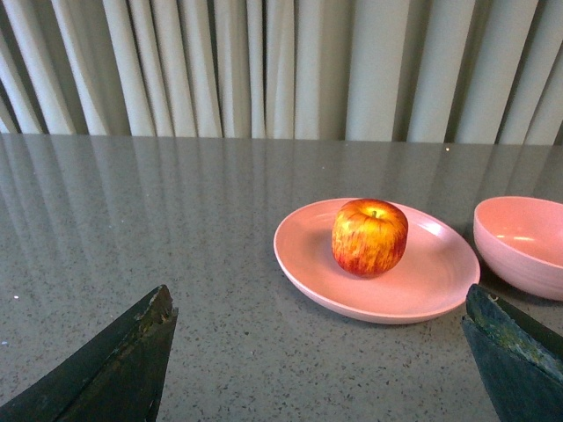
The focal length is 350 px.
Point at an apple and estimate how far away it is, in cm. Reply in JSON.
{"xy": [369, 236], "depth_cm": 30.0}
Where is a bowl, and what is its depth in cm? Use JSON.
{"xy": [523, 241], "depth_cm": 38.3}
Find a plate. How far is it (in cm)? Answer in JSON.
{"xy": [422, 286], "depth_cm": 32.6}
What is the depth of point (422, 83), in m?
0.675
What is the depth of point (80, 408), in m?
0.061
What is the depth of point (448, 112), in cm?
69.6
